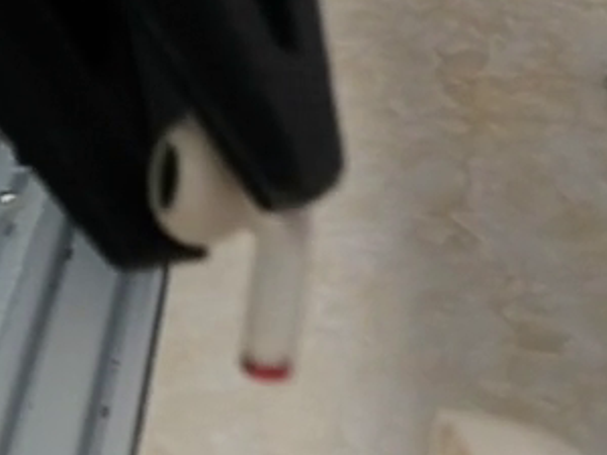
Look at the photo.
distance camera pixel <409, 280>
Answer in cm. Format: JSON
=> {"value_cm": 39.9}
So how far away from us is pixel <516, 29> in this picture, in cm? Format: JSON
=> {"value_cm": 55.3}
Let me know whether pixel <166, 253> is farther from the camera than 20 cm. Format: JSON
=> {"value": false}
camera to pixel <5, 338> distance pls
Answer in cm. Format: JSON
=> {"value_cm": 38.4}
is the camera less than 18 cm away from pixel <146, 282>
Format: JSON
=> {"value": false}
